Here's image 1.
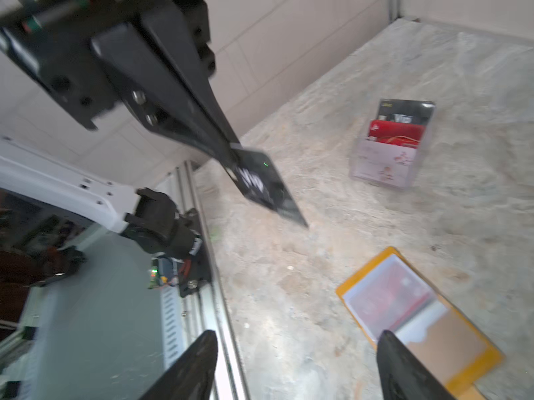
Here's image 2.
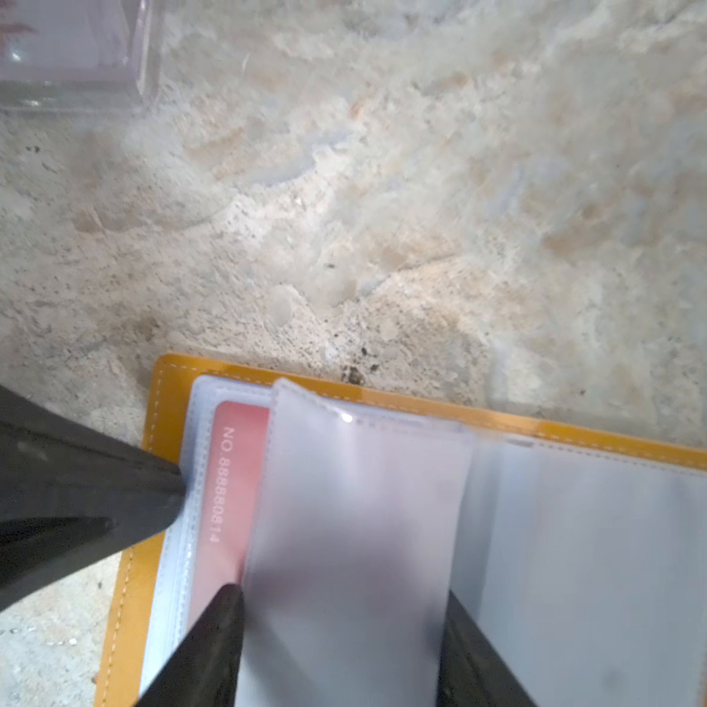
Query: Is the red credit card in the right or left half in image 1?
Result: Right
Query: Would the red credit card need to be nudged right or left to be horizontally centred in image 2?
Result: Right
